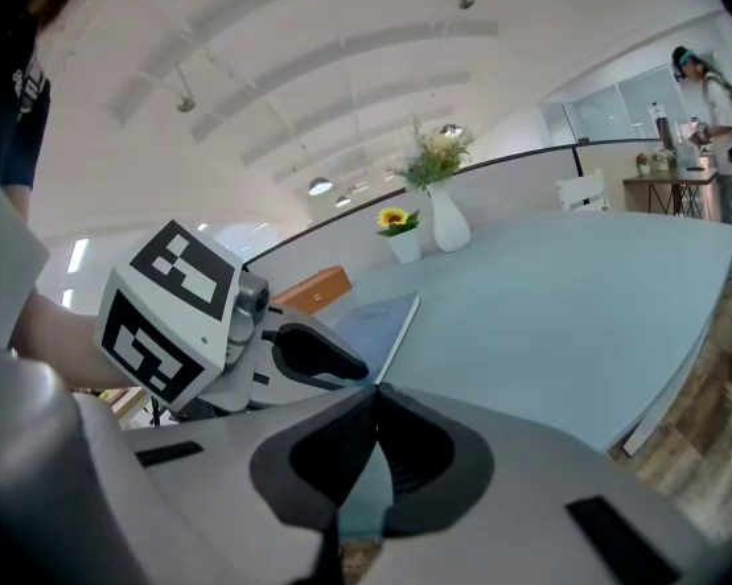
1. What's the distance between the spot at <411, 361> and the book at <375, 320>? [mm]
approx. 109 millimeters
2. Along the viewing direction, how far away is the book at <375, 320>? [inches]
approx. 11.9 inches
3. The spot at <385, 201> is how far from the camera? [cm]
approx. 74.5 centimeters
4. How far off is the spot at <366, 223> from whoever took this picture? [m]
approx. 0.776 meters
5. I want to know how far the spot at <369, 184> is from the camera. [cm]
approx. 550.3 centimeters
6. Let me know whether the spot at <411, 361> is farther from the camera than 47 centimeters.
no
